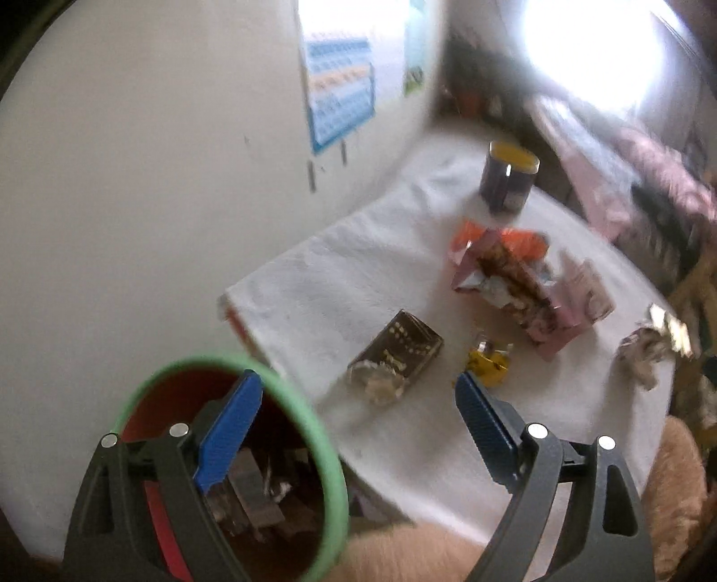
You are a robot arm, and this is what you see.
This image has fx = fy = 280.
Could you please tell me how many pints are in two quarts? Four pints
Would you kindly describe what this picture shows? A two-fingered gripper is held over a table with a white cloth, scattered with crumpled wrappers and other small items, beside an open round container with a green rim.
Tell me how far it is between the bin @ x=334, y=470 and the point at x=534, y=325. Reply in plain English. A string stretched from the bin @ x=334, y=470 to the point at x=534, y=325 would measure 0.215 m.
Which object lies further away from the lens, the point at x=297, y=165 or the bin @ x=334, y=470? Reply in plain English. Of the point at x=297, y=165 and the bin @ x=334, y=470, the more distant from the viewpoint is the point at x=297, y=165.
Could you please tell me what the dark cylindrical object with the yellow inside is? It appears to be a mug.
From the camera's point of view, is the point at x=546, y=273 or the point at x=160, y=266 farther away? Reply in plain English. Between the point at x=160, y=266 and the point at x=546, y=273, the one lying at greater depth is the point at x=160, y=266.
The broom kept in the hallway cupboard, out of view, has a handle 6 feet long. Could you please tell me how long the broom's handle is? 6 feet
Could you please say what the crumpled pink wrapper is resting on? The white tablecloth
How far away does the point at x=555, y=144 sit from the point where this was shot? Reply in plain English. From the viewpoint of this photo, the point at x=555, y=144 is 0.784 m away.
